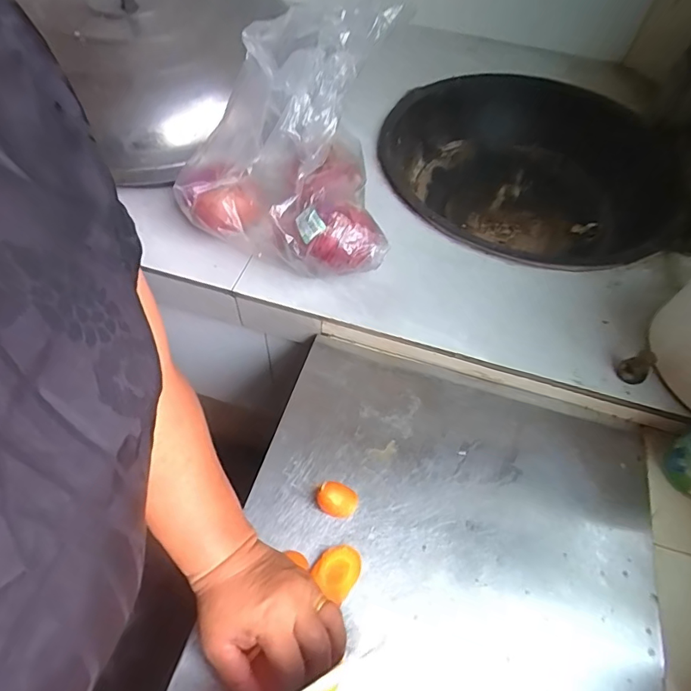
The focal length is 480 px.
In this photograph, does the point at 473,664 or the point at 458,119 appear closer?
the point at 473,664

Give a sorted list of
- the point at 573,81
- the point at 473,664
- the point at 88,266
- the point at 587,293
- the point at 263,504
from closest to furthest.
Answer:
the point at 88,266 → the point at 473,664 → the point at 263,504 → the point at 587,293 → the point at 573,81

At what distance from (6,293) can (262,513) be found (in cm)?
35.1

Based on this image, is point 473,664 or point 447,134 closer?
point 473,664

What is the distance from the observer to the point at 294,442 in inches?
19.96

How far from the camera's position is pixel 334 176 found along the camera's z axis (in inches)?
22.20

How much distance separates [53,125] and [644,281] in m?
0.645

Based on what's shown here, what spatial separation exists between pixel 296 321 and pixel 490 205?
0.494m

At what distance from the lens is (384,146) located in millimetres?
736

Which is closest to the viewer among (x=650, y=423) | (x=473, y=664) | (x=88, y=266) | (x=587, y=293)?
(x=88, y=266)

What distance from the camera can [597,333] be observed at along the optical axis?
0.552m

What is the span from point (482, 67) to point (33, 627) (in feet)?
3.070

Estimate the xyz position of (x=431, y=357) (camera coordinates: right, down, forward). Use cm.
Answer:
(10.0, 1.4, 55.9)

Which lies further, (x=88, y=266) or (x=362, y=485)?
(x=362, y=485)

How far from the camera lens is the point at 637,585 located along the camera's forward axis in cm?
43.6

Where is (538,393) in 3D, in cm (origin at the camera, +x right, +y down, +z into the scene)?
(22.0, 5.5, 54.6)

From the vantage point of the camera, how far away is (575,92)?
30.93 inches

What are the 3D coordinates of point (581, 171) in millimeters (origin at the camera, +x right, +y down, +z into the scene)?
(419, -310, 852)

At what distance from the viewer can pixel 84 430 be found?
17.5cm

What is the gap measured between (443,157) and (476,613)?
73.0 centimetres

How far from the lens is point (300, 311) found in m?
0.566

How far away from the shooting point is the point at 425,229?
0.645 m

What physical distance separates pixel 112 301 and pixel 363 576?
34.6 centimetres
